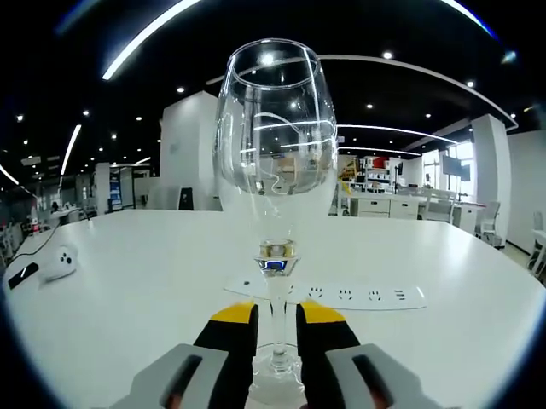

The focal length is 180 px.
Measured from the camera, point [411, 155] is 14 feet away.
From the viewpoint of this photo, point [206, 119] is 8 feet away.
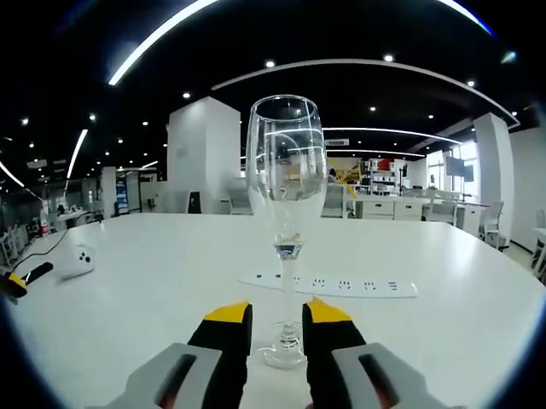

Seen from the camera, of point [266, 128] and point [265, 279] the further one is point [265, 279].
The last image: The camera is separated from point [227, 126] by 9 feet.
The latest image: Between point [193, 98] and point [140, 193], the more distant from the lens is point [140, 193].
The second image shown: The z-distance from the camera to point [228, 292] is 1 foot.
